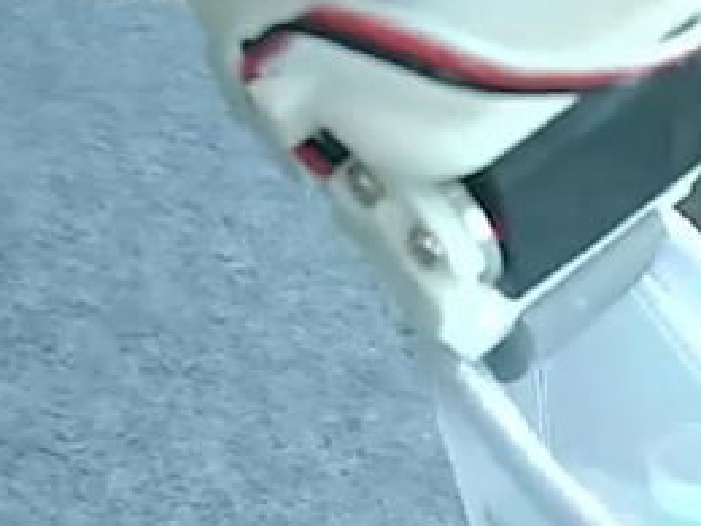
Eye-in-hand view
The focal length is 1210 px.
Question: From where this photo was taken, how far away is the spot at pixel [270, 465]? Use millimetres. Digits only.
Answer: 357

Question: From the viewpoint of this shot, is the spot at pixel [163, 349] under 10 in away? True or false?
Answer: False.

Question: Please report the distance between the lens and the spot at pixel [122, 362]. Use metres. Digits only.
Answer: 0.378

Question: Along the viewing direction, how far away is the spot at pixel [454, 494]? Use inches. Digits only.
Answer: 14.3

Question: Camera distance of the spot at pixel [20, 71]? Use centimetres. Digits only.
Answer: 50.0

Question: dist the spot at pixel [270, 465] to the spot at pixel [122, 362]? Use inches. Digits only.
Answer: 2.3

